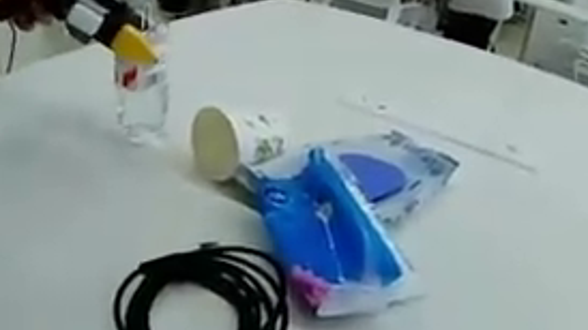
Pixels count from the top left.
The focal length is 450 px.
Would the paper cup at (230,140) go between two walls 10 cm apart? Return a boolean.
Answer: True
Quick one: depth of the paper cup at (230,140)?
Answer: It's about 40.3 cm away.
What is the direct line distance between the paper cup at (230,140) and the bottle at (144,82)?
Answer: I get 12.0 cm.
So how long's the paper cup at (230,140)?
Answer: around 9.3 cm
